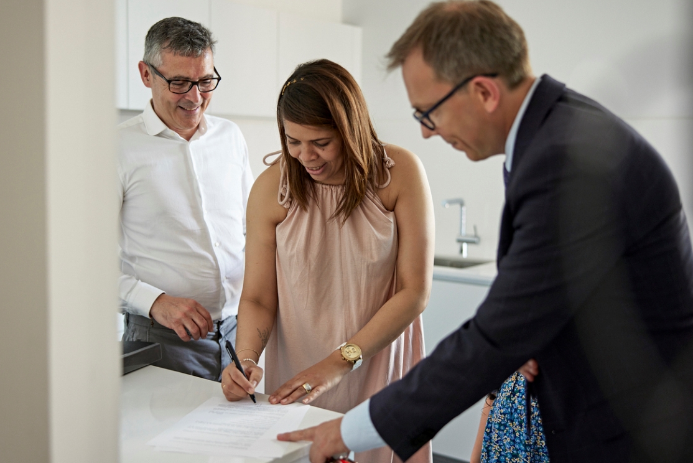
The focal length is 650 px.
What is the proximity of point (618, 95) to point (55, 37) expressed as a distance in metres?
2.67

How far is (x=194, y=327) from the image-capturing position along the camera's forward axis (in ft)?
5.28

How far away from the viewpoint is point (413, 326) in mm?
1664

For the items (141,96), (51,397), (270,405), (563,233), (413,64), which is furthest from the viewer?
(141,96)

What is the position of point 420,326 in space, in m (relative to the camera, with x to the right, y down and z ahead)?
(0.19, 0.25, 1.69)

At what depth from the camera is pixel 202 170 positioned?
6.24 ft

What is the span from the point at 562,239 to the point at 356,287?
745mm

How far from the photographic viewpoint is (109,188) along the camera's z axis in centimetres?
59

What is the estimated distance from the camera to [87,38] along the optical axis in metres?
0.55

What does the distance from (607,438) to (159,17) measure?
2479mm

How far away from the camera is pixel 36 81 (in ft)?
1.76

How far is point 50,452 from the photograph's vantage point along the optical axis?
568 mm

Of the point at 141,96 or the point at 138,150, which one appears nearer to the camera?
the point at 138,150

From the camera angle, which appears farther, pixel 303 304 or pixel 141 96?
pixel 141 96

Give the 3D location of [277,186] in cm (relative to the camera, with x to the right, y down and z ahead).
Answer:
(-17, -11, 157)

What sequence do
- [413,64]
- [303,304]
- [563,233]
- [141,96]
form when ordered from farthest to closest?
[141,96] → [303,304] → [413,64] → [563,233]

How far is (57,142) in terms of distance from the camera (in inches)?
21.3

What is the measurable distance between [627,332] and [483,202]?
2621 millimetres

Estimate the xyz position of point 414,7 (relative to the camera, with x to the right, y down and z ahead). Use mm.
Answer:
(388, -1275, 3685)

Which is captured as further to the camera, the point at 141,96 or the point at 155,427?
the point at 141,96

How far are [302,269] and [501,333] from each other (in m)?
0.71

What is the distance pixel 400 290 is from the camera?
1.50 meters

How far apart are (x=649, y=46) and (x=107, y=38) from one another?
8.71ft
